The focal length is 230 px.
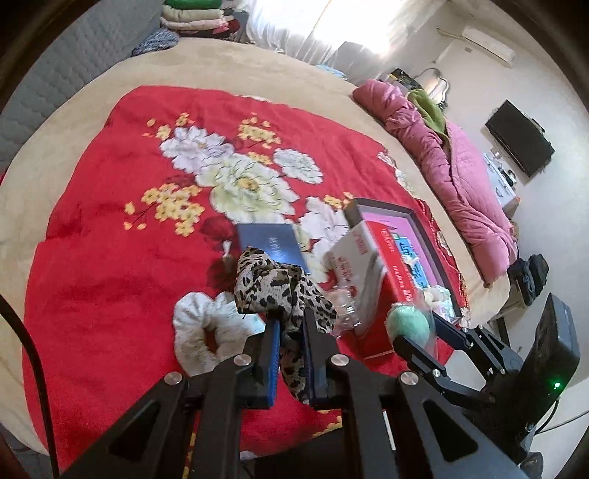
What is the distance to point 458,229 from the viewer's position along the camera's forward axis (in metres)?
0.708

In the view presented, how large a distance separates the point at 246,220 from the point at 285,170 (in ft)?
0.534

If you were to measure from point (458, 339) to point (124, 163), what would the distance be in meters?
0.502

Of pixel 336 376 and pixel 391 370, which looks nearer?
pixel 336 376

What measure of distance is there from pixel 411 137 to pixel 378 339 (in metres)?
1.022

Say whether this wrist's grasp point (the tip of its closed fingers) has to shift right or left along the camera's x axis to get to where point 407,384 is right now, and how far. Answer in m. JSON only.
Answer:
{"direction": "right", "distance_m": 0.038}

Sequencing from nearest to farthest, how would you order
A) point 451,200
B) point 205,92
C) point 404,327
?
point 404,327 < point 205,92 < point 451,200

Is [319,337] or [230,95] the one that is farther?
[230,95]

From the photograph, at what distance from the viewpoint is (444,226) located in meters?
0.663

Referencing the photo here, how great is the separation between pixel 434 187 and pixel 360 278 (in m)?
0.774

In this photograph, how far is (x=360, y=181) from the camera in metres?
0.522

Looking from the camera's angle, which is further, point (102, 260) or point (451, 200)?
point (451, 200)

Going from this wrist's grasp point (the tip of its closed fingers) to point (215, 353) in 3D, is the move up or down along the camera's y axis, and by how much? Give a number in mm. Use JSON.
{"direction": "down", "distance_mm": 65}

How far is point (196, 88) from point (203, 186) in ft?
1.249

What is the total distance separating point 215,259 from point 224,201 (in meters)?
0.097

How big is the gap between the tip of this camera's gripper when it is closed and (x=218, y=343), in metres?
0.128

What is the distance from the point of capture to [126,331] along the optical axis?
0.183 metres

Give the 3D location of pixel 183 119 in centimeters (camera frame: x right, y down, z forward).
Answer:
(-23.1, -29.2, 37.2)

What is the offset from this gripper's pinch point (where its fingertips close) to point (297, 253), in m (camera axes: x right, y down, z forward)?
(0.007, -0.040, 0.130)

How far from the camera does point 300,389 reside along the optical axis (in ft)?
0.360

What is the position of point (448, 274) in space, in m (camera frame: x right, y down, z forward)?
(0.424, 0.045, 0.508)

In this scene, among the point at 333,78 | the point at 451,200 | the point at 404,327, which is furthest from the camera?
the point at 333,78

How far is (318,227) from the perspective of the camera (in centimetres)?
37.0

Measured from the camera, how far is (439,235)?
0.565m

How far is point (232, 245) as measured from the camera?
0.278 m

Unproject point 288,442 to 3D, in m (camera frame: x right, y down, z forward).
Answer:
(-0.005, 0.214, 0.197)

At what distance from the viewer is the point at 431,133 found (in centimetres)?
81.8
